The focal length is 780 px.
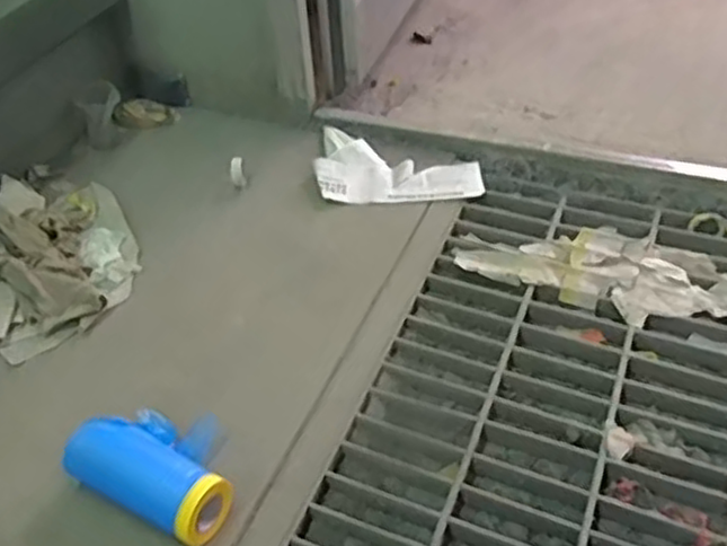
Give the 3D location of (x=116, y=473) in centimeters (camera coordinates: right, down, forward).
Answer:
(-23.7, 19.2, 73.6)

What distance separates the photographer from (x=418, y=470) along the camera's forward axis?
2.613 feet

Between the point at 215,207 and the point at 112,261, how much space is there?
0.167m

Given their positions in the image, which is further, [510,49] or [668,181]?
[510,49]

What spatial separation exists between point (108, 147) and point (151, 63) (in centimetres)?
15.0

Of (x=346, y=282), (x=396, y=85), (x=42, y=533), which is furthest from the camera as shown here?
(x=396, y=85)

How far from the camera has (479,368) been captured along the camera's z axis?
2.912ft

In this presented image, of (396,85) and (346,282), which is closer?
(346,282)

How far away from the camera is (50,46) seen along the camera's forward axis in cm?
109.1

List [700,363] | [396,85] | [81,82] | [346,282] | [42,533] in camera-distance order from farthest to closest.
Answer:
[396,85], [81,82], [346,282], [700,363], [42,533]

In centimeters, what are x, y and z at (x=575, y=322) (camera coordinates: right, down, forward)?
(25.3, 5.9, 94.0)

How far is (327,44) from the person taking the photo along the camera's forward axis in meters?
1.177

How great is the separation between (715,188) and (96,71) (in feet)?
2.973

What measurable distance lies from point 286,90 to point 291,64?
0.046 m

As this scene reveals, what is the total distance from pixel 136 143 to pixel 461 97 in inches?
21.89

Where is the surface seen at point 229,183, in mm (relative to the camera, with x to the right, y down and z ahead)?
(-195, -130, 1120)

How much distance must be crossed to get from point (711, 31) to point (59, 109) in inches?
45.50

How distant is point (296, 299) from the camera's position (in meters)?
0.962

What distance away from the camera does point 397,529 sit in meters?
0.760

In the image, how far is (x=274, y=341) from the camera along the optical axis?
3.002ft

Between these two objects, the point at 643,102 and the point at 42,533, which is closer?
the point at 42,533

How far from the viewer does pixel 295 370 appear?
2.899 ft

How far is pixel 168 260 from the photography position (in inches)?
39.75
